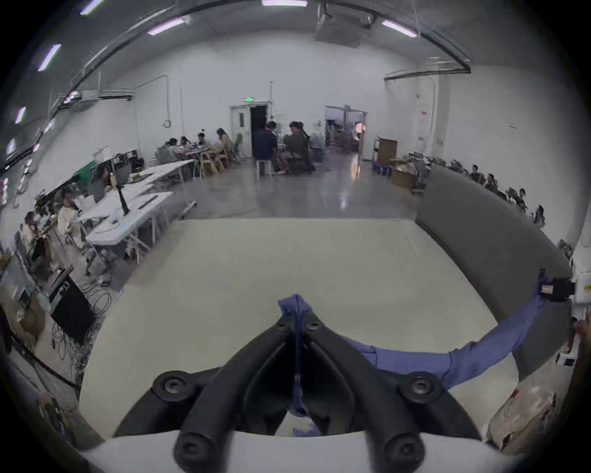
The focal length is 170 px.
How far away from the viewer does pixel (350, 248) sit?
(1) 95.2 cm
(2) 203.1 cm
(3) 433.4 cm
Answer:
(1) 95.2 cm
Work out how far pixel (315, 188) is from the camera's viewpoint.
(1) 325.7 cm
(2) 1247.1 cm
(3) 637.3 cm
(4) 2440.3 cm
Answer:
(1) 325.7 cm
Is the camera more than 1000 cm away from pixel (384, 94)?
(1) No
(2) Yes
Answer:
(1) No
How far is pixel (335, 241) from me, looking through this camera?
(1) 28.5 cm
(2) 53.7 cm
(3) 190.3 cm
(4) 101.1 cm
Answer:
(4) 101.1 cm
